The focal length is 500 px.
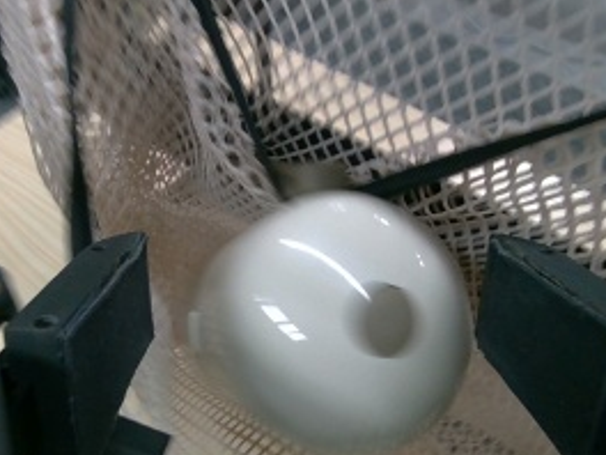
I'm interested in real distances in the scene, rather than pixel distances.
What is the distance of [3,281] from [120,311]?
1.06 inches

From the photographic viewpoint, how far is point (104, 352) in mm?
80

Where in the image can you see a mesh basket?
(519, 58)

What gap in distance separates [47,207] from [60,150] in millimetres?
318

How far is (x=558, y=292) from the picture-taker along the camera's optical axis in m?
0.075

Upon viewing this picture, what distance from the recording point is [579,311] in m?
0.071

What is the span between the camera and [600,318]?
0.067m

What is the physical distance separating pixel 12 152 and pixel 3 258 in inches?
4.53

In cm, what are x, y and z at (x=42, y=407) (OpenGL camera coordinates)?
(-3.7, -2.6, -6.8)

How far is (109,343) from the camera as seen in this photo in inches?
3.20

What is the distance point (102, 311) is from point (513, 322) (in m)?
0.068

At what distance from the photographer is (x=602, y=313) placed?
6.8 centimetres

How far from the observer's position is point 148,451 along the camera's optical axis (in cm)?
9.2

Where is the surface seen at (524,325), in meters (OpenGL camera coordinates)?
(0.036, -0.016, -0.083)

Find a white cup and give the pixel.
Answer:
(329, 320)

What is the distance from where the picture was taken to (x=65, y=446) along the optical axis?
6.8cm
